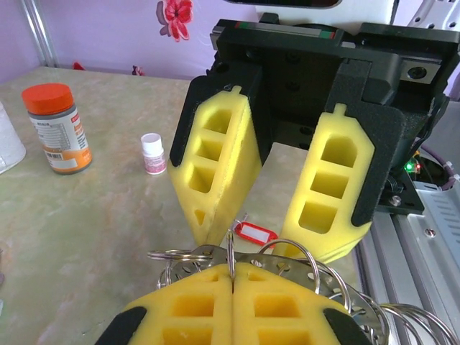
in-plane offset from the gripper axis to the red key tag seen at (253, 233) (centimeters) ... right 2.1, down 13.5
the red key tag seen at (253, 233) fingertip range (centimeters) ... 21.6
